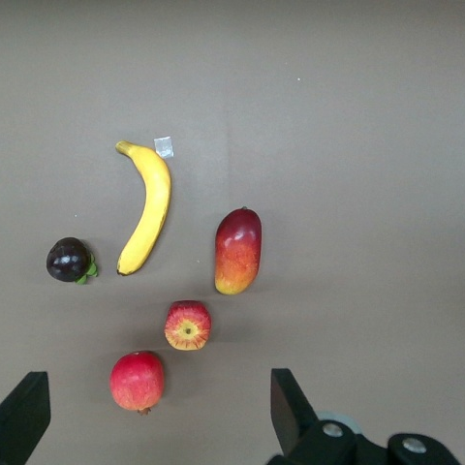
How much jaw opening does the small red apple at (x=188, y=320) require (inches)? Digits only. 2.4
Let me know the depth of the banana at (x=154, y=171). In inches, please. Digits only. 20.1
